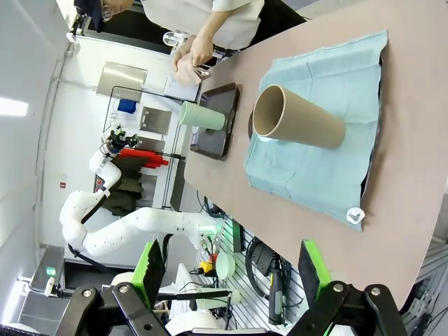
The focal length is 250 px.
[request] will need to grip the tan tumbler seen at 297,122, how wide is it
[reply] About 7.3 centimeters
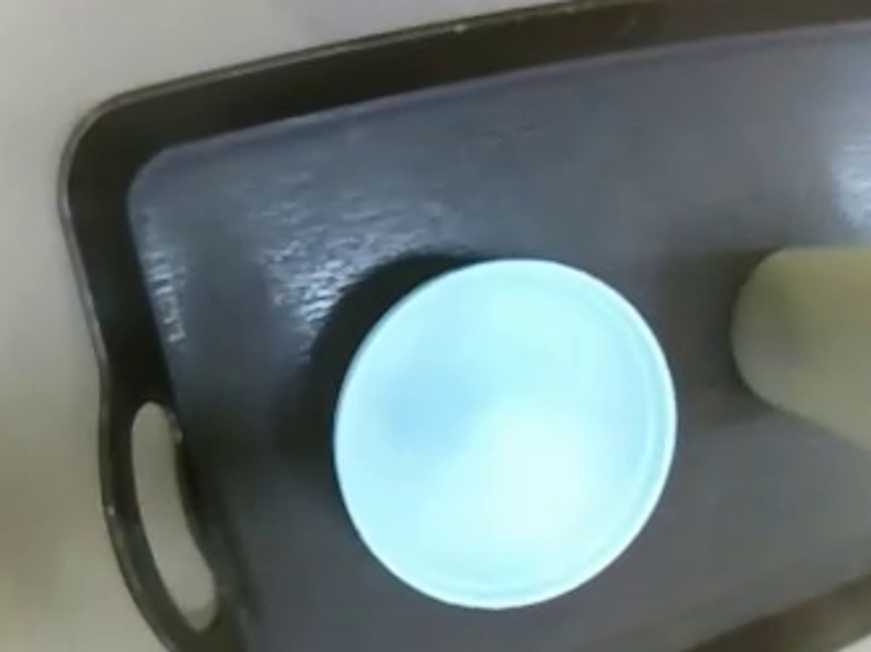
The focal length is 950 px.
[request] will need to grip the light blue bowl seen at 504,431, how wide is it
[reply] About 13.5 centimeters
